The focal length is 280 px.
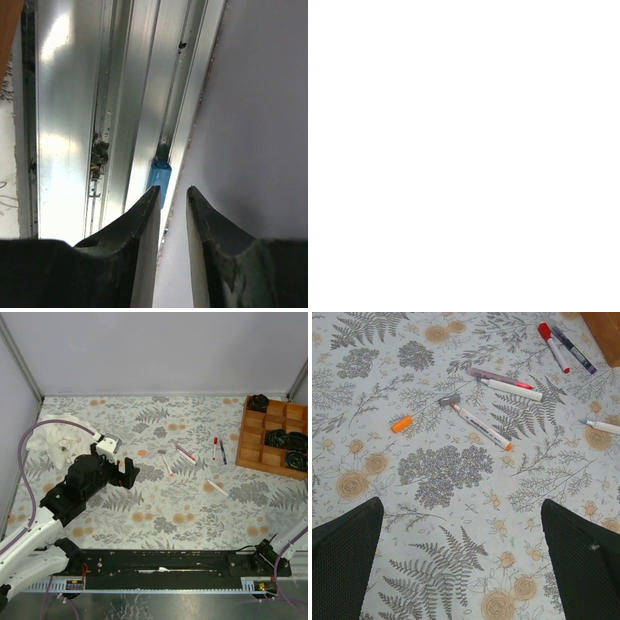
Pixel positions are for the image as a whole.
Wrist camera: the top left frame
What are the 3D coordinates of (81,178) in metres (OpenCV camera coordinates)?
(-0.032, 0.011, 0.128)

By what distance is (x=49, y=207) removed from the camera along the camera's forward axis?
13.0cm

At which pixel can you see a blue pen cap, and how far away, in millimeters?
(159, 175), 159 millimeters

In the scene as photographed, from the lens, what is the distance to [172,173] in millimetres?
171

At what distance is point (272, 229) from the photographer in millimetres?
110

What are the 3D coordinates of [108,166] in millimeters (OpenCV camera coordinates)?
(-22, 6, 136)

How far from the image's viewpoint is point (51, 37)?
9.5cm

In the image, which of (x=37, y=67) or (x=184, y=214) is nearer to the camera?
(x=37, y=67)

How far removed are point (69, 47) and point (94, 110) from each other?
2.6 centimetres

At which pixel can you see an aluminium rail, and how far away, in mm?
(59, 128), 112 mm

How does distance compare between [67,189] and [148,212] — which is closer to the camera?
[148,212]

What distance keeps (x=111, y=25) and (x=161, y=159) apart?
80mm

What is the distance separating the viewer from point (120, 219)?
0.10 m

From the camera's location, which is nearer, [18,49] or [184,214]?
[18,49]

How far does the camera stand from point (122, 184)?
0.14m

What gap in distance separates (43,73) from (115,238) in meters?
0.06

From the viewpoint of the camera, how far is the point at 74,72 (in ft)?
0.34

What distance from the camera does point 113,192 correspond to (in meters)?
0.14

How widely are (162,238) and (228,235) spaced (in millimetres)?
130
